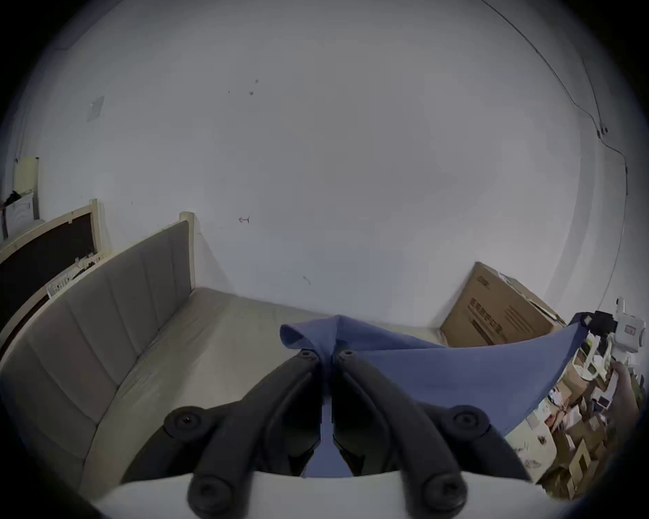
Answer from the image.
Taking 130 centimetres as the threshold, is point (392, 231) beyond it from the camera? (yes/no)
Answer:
No.
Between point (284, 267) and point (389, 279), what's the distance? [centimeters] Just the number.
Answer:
51.4
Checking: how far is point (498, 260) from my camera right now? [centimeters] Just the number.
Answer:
93.1
